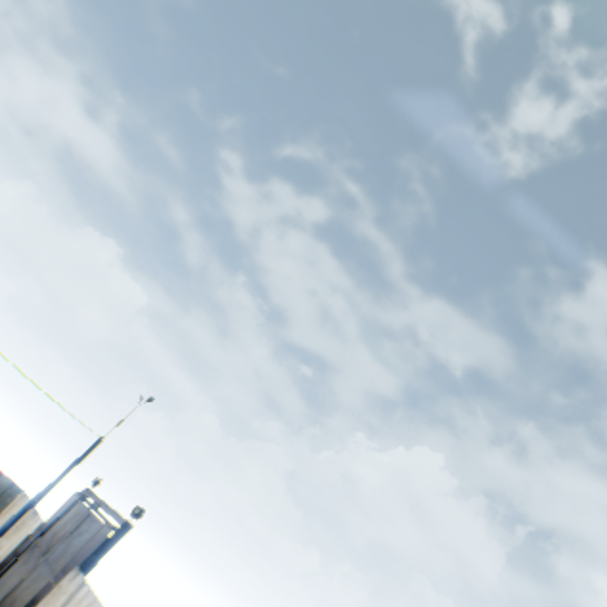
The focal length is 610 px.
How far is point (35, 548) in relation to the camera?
1474 inches

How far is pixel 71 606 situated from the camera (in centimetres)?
2684

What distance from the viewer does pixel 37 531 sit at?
3960 centimetres

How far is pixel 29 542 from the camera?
38.7m
